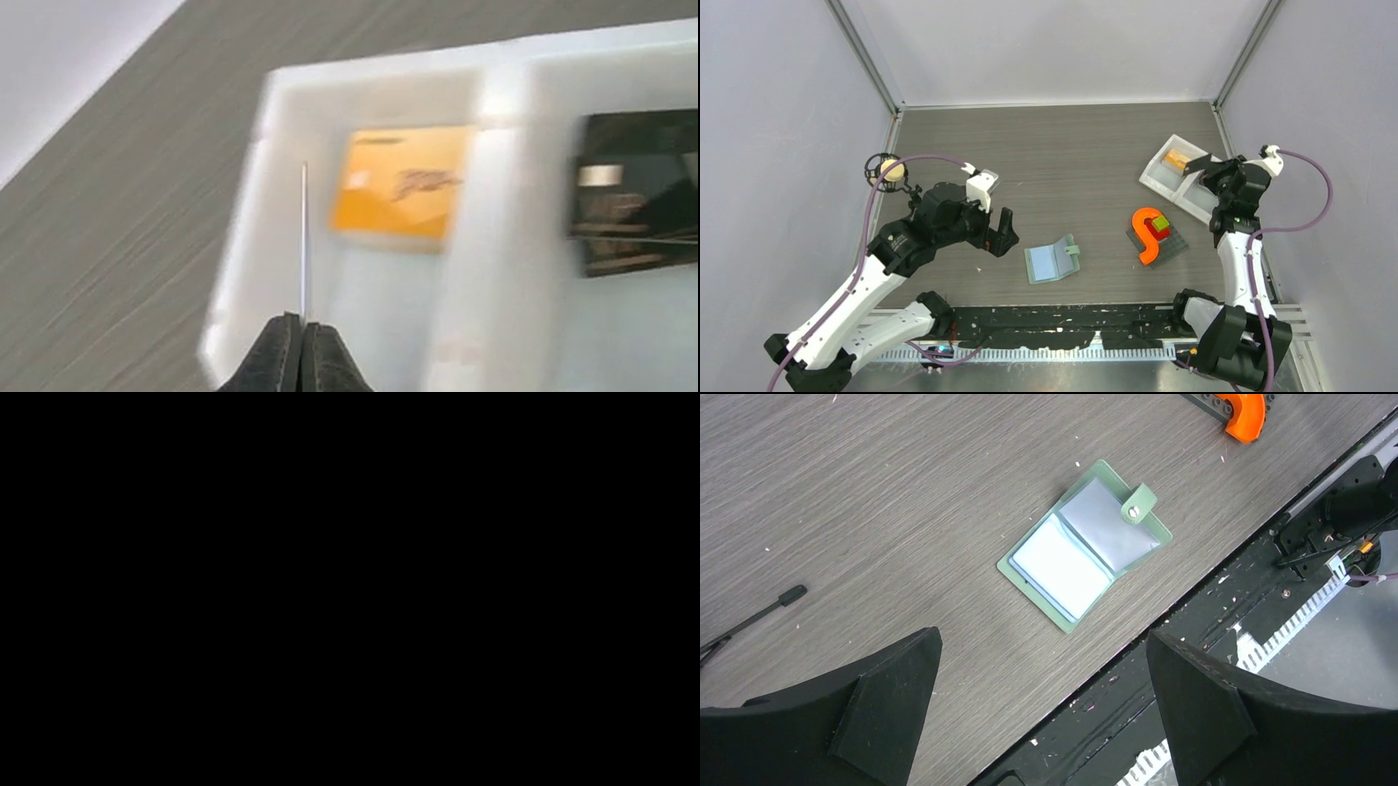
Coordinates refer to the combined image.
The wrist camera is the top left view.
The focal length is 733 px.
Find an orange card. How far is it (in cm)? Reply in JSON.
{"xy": [404, 184], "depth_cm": 34.6}
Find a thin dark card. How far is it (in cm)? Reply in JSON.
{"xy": [303, 230], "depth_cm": 35.5}
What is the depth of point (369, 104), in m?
0.339
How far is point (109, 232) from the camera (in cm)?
51.4
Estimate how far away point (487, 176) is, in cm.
26.9
